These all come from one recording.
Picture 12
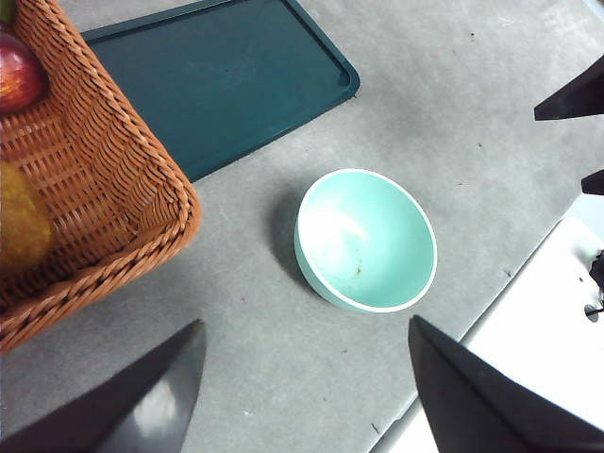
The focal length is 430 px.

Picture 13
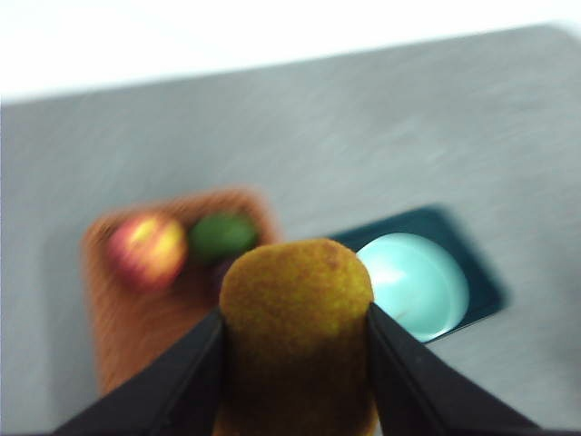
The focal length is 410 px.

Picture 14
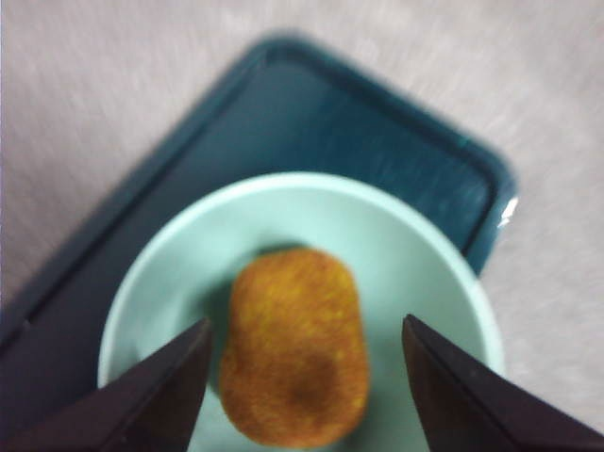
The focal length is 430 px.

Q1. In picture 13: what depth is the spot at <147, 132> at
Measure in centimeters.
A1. 60

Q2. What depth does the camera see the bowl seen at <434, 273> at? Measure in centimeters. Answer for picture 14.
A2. 15

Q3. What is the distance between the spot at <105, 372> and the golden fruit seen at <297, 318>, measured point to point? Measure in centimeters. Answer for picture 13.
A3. 33

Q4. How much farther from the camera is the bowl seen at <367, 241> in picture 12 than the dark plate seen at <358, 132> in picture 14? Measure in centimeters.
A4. 17

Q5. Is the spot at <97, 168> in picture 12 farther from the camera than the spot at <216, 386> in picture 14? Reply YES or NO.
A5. YES.

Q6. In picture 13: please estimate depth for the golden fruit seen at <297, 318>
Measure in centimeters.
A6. 10

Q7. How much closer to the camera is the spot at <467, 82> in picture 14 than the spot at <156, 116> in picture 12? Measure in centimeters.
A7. 11

